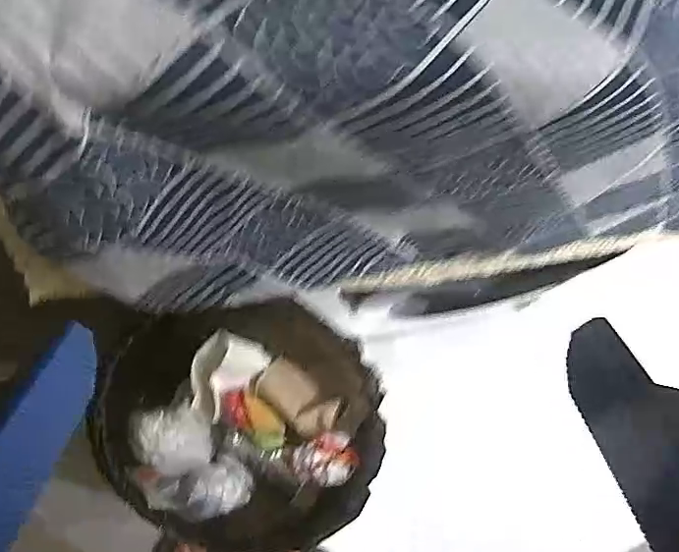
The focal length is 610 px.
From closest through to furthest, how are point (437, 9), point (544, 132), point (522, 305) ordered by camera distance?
point (437, 9) → point (544, 132) → point (522, 305)

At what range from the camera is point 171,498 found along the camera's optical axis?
0.504 metres

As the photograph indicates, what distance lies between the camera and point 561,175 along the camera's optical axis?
351 millimetres

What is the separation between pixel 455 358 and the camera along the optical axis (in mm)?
1122

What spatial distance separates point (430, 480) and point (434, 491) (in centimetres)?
2.3

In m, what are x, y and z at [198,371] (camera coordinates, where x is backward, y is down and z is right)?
(-0.554, 0.092, -0.129)

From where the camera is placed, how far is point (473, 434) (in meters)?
1.097

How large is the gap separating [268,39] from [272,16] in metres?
0.012

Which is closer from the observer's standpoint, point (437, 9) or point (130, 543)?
point (437, 9)

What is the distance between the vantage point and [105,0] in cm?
20.6

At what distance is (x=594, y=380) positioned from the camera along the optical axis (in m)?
0.105

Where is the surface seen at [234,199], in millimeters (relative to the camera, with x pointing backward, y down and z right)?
(-339, -42, -60)

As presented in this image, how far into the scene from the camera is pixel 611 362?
101 millimetres

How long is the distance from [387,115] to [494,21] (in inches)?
2.72

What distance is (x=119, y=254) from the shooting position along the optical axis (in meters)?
0.332

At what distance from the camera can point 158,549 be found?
2.967 feet

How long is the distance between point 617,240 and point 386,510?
2.185ft

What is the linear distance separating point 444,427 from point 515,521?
250 millimetres

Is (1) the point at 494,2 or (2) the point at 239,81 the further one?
(1) the point at 494,2

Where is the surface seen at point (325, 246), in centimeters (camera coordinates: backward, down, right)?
(-44.7, -2.2, -1.0)

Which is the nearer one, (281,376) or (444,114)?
(444,114)

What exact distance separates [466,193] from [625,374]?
0.279 metres

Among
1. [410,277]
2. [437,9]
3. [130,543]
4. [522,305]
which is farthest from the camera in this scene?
[522,305]
